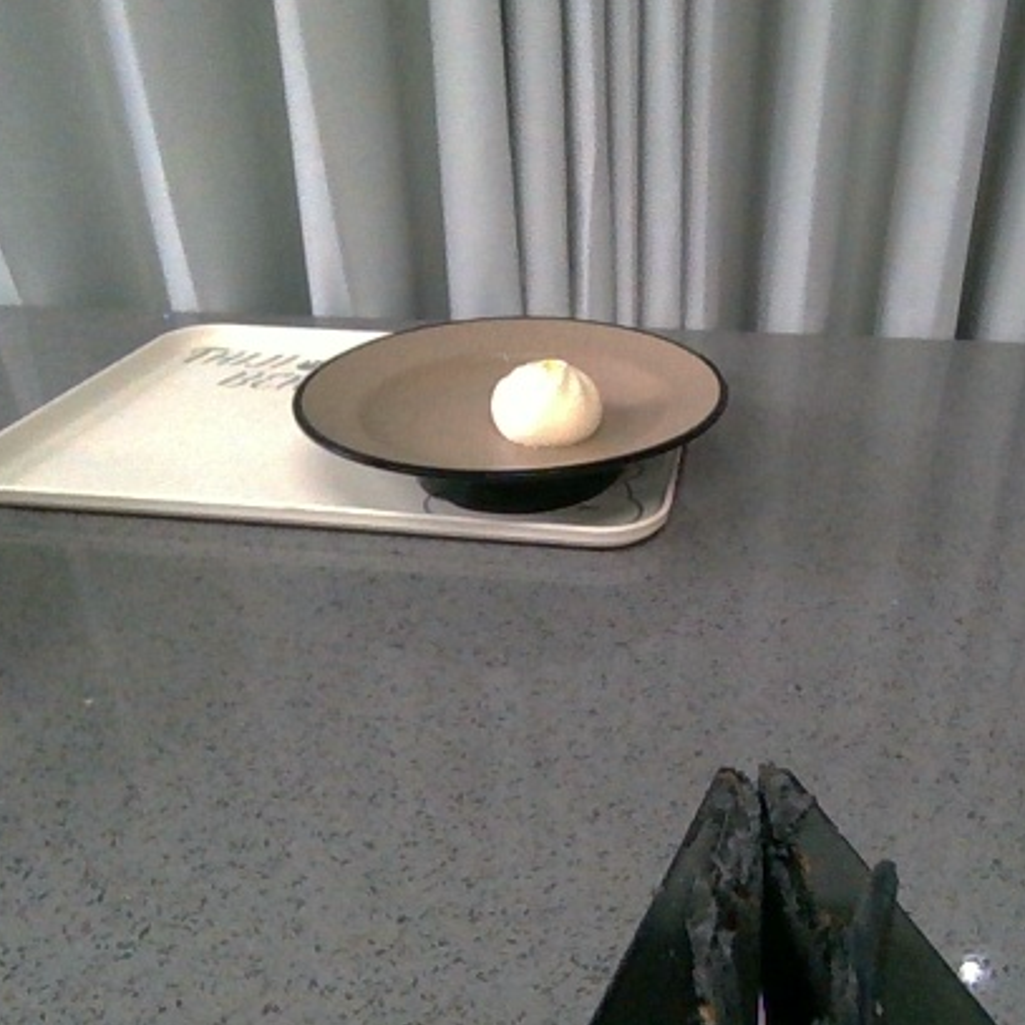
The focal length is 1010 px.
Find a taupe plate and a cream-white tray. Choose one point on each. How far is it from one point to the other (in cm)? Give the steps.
Taupe plate: pixel (399, 404), depth: about 56.1 cm
Cream-white tray: pixel (185, 429), depth: about 58.6 cm
Offset in the image plane: about 13.3 cm
Depth offset = 58.6 - 56.1 = 2.5 cm
Total distance = sqrt(offset in the image plane^2 + depth offset^2) = sqrt(13.3^2 + 2.5^2) = 13.5 cm
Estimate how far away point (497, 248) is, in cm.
75.4
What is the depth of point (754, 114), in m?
0.724
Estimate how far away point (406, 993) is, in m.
0.268
